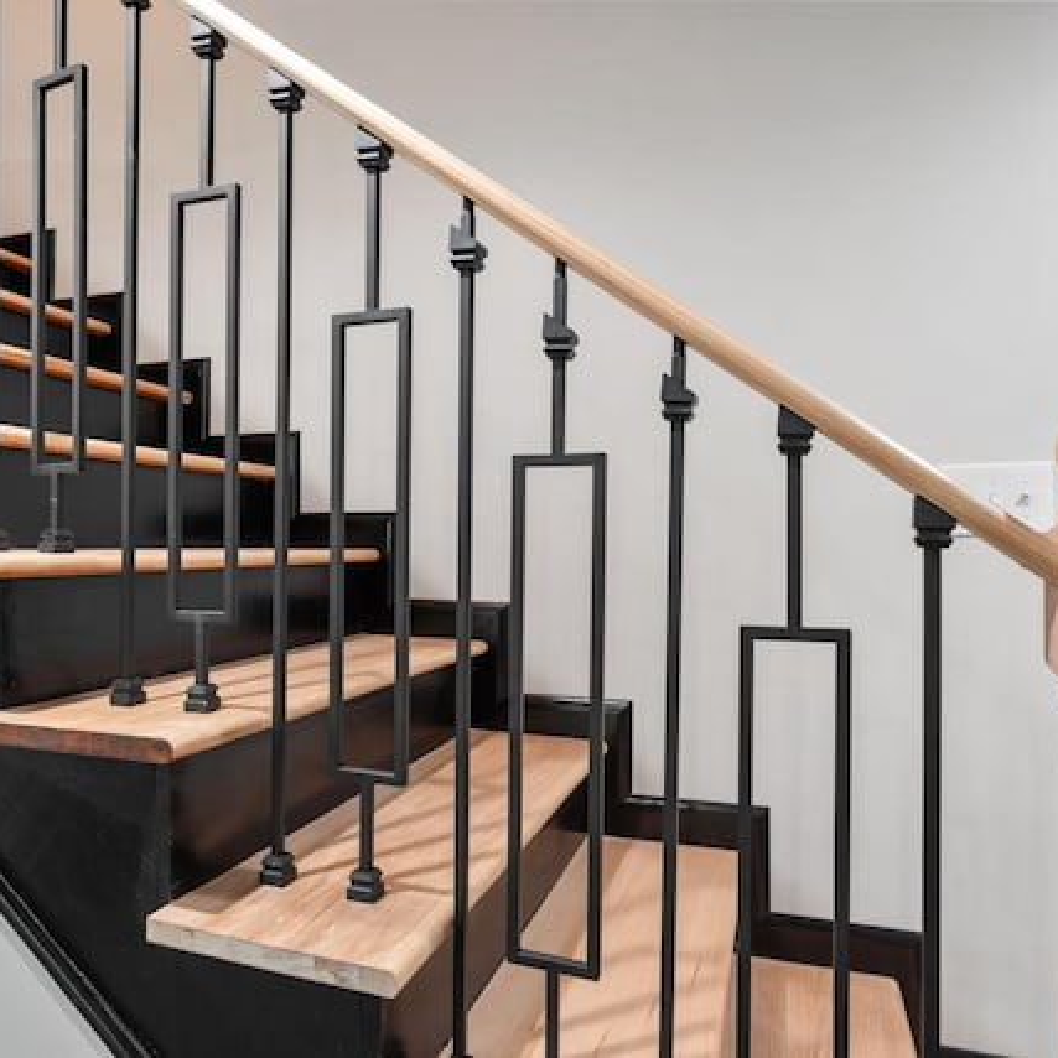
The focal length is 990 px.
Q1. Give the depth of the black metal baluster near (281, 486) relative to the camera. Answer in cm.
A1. Its depth is about 117.9 cm.

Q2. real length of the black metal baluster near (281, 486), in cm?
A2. I'd put the black metal baluster near (281, 486) at 93.0 cm.

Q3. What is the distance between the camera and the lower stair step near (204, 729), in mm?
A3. That's 1113 mm.

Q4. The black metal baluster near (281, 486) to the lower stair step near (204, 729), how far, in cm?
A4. approx 29.3 cm

